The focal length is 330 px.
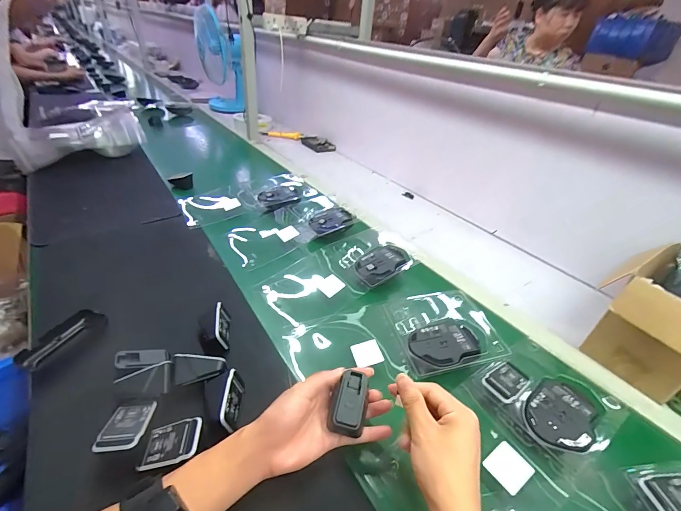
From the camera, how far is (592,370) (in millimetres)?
543

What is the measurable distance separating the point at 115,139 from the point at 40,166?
0.243 metres

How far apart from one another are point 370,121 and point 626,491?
1334mm

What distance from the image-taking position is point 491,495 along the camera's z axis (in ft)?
1.260

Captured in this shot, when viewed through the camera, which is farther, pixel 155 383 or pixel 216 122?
pixel 216 122

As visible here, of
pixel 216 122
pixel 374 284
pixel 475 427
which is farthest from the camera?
pixel 216 122

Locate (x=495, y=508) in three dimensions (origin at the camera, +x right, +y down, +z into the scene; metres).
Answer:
(0.174, 0.283, 0.373)

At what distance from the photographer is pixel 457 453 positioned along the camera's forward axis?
298 mm

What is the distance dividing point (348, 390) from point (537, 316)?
457mm

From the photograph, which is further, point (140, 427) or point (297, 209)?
point (297, 209)

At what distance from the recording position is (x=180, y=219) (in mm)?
840

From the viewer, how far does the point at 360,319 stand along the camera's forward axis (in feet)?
1.958

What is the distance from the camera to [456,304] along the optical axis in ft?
1.969

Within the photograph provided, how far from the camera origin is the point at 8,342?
0.870 metres

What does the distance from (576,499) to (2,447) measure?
911 mm

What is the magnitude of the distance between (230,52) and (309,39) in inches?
47.35

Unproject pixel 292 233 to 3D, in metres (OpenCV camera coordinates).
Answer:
(-0.113, -0.052, 0.782)

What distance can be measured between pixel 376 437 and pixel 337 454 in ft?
0.234

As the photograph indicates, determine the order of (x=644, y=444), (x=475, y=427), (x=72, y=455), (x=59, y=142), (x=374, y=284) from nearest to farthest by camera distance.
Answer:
(x=475, y=427), (x=72, y=455), (x=644, y=444), (x=374, y=284), (x=59, y=142)

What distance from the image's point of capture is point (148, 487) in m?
0.313

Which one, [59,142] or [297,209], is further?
[59,142]

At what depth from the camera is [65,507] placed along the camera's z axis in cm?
34.6

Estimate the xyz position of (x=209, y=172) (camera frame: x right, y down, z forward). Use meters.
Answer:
(-0.761, -0.483, 1.927)
